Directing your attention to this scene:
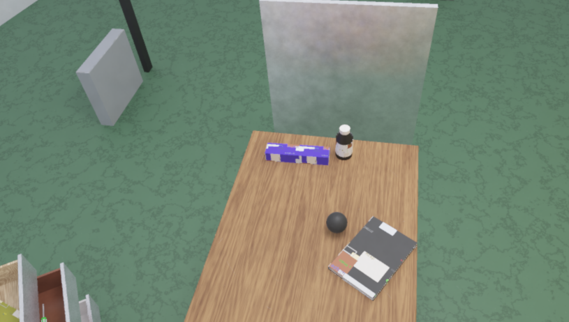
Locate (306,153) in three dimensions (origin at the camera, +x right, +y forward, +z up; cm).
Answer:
(6.8, 139.4, 2.2)

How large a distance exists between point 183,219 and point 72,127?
3.389 ft

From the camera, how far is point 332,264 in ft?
3.792

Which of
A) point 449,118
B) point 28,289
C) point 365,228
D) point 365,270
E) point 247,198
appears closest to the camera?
point 365,270

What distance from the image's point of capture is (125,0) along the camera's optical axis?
2.653 meters

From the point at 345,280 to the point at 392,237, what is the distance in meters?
0.172

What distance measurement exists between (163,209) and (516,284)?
62.40 inches

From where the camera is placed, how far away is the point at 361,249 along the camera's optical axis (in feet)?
3.867

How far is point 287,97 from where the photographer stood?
1760 millimetres

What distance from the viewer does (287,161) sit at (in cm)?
141.9

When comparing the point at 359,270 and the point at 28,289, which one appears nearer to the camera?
the point at 359,270

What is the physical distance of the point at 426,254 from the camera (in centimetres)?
195.9

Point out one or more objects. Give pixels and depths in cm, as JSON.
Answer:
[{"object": "bottle", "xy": [344, 143], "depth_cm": 136.1}, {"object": "book", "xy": [373, 257], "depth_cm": 116.1}, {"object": "box", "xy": [297, 153], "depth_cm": 139.7}, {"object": "ball", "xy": [336, 222], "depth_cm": 119.6}]

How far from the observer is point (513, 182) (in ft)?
7.191

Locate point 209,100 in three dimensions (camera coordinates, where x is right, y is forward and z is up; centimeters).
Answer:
(-45.4, 277.3, 36.3)

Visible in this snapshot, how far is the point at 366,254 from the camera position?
116.8 cm

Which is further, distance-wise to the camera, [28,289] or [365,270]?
[28,289]

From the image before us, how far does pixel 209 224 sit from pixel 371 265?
115.2 centimetres
